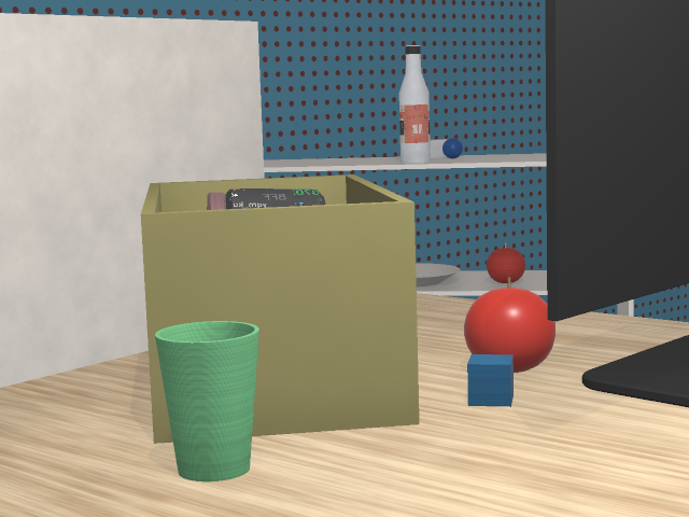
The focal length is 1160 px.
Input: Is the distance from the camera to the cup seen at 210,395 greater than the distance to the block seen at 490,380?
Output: no
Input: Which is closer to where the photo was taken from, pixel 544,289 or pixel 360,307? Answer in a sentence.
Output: From the camera's viewpoint, the closer of pixel 544,289 and pixel 360,307 is pixel 360,307.
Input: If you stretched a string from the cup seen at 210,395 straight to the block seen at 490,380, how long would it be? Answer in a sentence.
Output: A straight line from the cup seen at 210,395 to the block seen at 490,380 would be 26.5 cm long.
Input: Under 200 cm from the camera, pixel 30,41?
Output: yes
